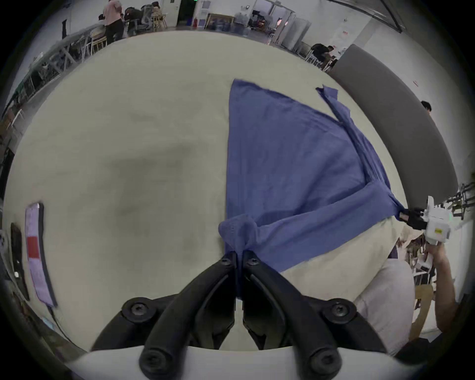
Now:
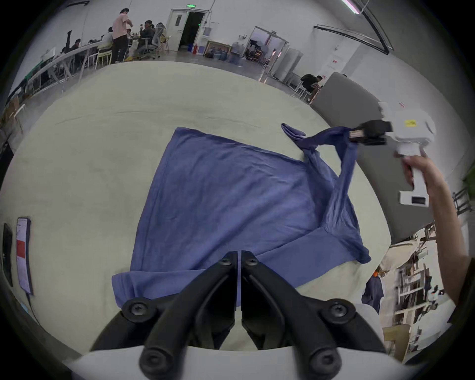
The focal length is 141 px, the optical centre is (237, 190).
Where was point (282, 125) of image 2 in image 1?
[316, 89]
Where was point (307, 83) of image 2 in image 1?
[318, 53]
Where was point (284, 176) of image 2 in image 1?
[335, 133]
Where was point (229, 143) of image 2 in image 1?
[285, 98]
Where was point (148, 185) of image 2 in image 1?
[225, 130]
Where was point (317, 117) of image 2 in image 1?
[336, 84]
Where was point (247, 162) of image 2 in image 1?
[305, 117]
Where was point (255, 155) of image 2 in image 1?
[309, 112]
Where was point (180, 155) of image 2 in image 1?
[248, 104]
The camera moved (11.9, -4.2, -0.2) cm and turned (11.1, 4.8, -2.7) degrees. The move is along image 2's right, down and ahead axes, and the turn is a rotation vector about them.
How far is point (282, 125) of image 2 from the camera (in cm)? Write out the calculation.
In image 1: (316, 89)
Lens distortion: too large to triangulate
Depth by eye ≈ 51.4 cm
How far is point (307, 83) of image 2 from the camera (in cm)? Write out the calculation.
In image 1: (318, 53)
Lens distortion: too large to triangulate
Depth by eye ≈ 363.8 cm
